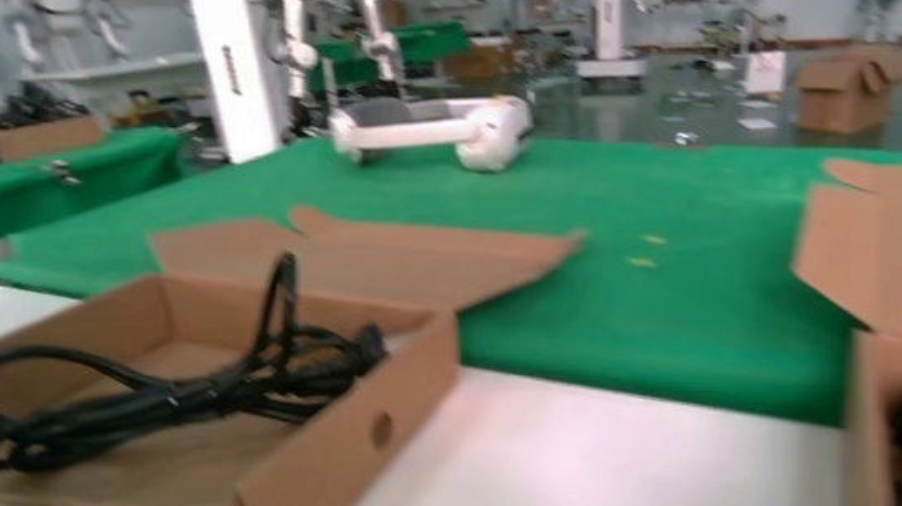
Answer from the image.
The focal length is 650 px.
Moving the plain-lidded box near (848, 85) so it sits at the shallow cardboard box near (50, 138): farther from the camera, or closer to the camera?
closer
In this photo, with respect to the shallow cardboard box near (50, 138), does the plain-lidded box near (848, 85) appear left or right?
right
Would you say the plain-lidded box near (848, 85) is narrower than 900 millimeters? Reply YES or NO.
YES
